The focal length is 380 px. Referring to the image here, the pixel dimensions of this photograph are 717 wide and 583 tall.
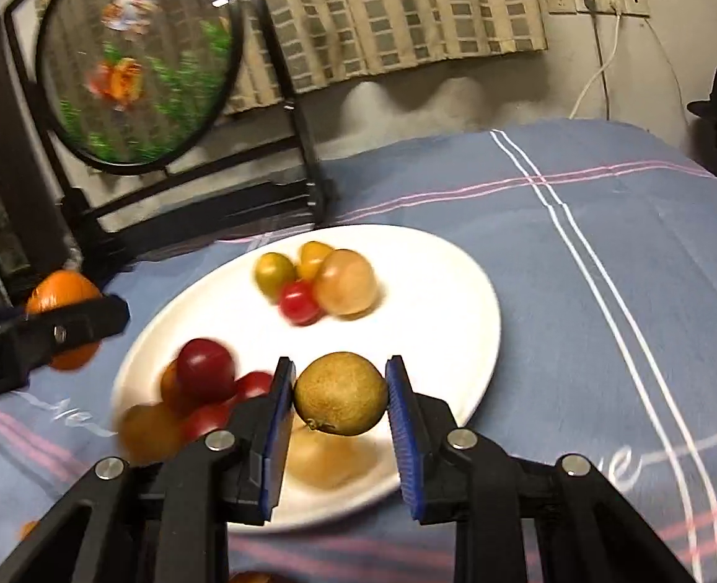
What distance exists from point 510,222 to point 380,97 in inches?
30.02

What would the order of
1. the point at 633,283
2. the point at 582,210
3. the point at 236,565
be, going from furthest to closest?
the point at 582,210, the point at 633,283, the point at 236,565

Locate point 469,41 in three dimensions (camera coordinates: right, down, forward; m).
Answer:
(0.246, -0.531, 0.667)

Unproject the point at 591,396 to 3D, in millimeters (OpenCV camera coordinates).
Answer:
(119, 55, 164)

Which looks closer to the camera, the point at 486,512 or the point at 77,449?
the point at 486,512

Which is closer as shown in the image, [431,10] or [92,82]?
[92,82]

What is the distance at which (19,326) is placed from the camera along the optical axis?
8.8cm

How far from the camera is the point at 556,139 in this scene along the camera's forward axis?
0.402 meters

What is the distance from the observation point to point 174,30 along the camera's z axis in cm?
29.3

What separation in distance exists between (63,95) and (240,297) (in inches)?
14.19

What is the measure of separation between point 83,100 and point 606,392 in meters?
0.563

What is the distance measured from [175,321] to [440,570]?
0.862 feet

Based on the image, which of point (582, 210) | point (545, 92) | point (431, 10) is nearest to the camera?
point (582, 210)

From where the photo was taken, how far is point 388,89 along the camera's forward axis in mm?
893

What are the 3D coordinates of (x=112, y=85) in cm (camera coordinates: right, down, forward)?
(-28.2, -23.3, 32.2)

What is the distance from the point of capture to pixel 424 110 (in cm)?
91.5

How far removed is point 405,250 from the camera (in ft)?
0.930

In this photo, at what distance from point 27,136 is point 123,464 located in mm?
1746

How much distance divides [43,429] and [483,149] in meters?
0.565

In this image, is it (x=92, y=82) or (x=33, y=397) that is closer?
(x=33, y=397)

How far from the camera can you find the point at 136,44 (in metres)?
0.297

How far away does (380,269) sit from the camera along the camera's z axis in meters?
0.290

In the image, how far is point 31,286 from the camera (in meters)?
1.195
